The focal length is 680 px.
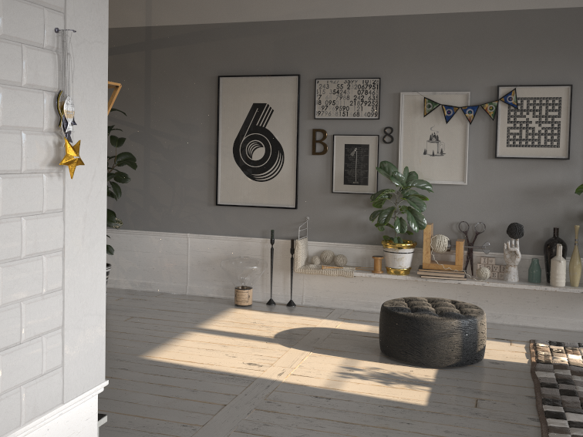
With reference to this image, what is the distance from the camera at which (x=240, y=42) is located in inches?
250

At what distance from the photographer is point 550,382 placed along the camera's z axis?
168 inches

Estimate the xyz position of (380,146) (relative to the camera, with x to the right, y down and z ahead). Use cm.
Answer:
(79, -64, 604)

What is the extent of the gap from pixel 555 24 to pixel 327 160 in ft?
7.25

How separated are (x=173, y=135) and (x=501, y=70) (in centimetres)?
309

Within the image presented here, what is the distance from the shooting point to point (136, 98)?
672 cm

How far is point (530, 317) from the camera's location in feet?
19.0

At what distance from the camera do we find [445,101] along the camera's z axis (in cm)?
582

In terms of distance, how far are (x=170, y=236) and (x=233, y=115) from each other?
1.36 meters

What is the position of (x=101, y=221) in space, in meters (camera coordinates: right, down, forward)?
(-0.64, 0.01, 2.27)

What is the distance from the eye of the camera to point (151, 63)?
21.8ft

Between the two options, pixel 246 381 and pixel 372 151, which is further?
pixel 372 151

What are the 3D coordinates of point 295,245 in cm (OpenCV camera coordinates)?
(4, 24, 604)

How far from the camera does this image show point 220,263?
618 cm

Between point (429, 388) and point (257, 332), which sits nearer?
point (429, 388)

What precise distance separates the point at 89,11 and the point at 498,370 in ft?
11.7

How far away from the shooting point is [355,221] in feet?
20.2

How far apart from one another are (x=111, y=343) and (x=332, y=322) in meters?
1.82

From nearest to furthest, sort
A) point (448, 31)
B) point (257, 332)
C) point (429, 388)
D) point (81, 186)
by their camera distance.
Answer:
1. point (81, 186)
2. point (429, 388)
3. point (257, 332)
4. point (448, 31)

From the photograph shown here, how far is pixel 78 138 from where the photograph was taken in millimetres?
2117

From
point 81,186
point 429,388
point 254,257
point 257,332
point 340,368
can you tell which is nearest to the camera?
point 81,186

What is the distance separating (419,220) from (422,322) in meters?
1.36

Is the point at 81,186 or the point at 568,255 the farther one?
the point at 568,255
